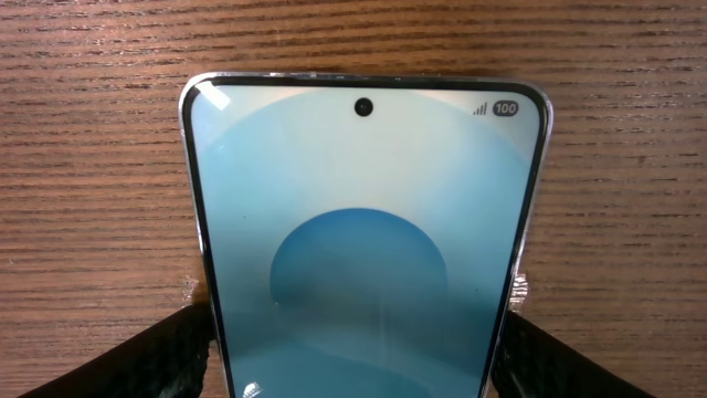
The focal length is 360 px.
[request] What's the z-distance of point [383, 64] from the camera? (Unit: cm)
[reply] Looks like 7.3 centimeters.
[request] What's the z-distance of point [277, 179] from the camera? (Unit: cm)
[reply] Looks like 7.2 centimeters.
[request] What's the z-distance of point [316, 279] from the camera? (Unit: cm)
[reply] Looks like 8.1 centimeters.
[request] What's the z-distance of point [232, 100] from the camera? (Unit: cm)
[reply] Looks like 6.7 centimeters.
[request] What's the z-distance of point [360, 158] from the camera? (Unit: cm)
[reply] Looks like 7.0 centimeters.
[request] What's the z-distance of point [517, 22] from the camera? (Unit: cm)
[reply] Looks like 7.0 centimeters.
